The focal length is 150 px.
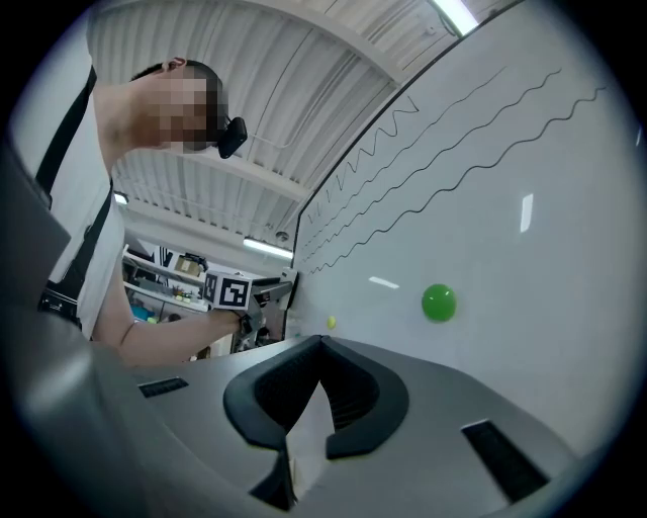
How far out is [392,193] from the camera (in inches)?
7.62

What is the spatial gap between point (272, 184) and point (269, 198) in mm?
442

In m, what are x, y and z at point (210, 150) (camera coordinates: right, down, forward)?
(-1.146, -1.178, 1.118)

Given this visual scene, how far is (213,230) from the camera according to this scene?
2.384m

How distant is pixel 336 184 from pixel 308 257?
207mm

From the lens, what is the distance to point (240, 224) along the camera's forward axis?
2377 mm

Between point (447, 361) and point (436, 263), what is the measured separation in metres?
0.086

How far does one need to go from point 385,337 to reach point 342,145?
1.624m

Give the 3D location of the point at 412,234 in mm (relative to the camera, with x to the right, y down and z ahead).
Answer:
(98, -36, 154)

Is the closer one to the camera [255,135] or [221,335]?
[221,335]

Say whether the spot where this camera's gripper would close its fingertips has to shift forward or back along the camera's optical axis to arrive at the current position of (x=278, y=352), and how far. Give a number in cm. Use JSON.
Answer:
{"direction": "back", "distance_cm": 2.6}

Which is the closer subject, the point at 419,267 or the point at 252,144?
the point at 419,267

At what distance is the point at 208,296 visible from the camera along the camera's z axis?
254 mm

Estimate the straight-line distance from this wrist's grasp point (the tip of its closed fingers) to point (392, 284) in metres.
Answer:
0.106

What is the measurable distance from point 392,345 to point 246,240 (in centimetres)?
234.3

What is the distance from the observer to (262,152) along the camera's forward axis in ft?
4.222

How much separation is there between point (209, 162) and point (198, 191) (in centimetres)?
85.9

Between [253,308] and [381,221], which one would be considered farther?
[253,308]

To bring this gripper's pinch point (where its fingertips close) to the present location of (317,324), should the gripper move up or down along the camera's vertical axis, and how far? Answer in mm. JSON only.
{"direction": "down", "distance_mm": 55}

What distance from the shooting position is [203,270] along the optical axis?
7.462ft

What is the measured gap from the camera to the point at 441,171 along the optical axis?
13.1 cm

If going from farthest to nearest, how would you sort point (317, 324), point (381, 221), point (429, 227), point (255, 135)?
point (255, 135) → point (317, 324) → point (381, 221) → point (429, 227)

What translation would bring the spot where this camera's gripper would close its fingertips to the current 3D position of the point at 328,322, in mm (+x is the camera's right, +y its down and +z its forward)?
(13, 40, 142)

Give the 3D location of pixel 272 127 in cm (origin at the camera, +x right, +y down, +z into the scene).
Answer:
(-46.8, -125.4, 107.0)

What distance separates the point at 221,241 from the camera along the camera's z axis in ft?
8.311

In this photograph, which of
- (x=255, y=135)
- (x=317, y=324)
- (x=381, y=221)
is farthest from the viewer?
(x=255, y=135)

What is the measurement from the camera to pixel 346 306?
223 mm
